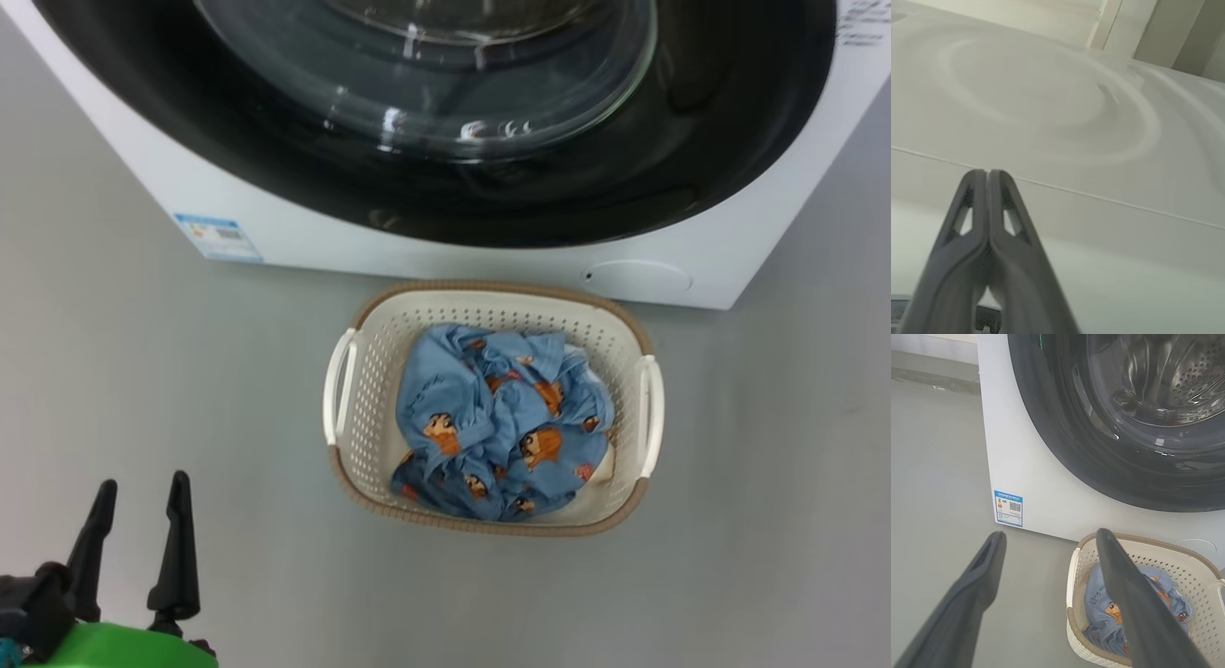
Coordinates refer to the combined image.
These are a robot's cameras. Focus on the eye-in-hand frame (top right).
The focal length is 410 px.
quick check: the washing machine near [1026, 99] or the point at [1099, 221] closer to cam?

the point at [1099, 221]

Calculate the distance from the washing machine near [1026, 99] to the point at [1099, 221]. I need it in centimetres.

16 cm

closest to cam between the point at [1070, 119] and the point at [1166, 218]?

the point at [1166, 218]

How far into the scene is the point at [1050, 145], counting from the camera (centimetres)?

32 cm

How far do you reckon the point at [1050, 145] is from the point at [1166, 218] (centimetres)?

9 cm

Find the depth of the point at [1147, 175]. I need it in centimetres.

33 cm

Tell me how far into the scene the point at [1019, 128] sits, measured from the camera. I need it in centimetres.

33 cm

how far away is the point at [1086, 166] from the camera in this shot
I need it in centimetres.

31 cm

